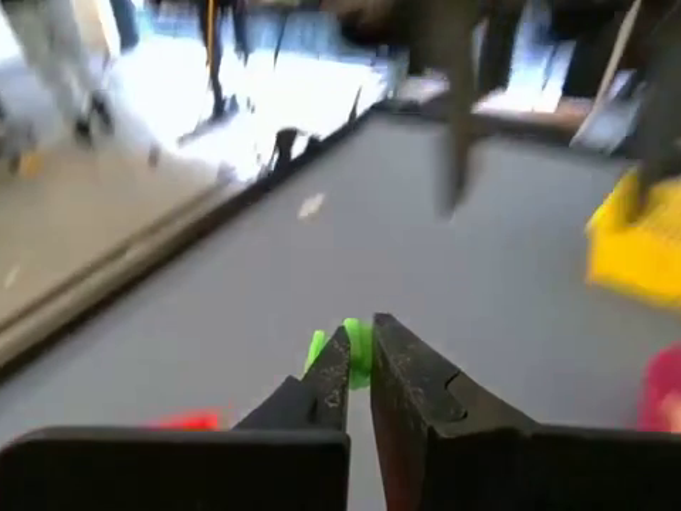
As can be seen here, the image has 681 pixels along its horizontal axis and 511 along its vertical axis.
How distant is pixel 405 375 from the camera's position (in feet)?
0.240

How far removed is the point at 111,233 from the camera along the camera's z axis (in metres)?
2.041

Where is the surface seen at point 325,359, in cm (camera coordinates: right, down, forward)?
(-0.3, 1.8, 8.0)

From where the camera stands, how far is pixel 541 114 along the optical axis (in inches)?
28.01

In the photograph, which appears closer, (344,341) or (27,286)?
(344,341)

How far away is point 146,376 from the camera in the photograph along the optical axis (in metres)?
0.345

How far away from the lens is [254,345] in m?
0.372

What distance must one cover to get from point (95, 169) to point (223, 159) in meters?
0.755

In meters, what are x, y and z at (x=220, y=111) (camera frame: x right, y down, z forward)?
(-0.858, -1.026, 3.211)

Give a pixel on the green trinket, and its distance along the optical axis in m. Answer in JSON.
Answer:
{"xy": [361, 349], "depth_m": 0.090}

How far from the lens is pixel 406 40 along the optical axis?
0.183 metres

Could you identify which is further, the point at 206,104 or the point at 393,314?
the point at 206,104

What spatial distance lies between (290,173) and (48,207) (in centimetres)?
215.1

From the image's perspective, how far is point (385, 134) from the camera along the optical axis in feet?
2.310

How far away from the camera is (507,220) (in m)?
0.509

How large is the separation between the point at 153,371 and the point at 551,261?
370 millimetres

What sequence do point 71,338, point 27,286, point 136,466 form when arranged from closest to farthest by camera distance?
point 136,466, point 71,338, point 27,286

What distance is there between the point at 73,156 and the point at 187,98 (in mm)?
1091
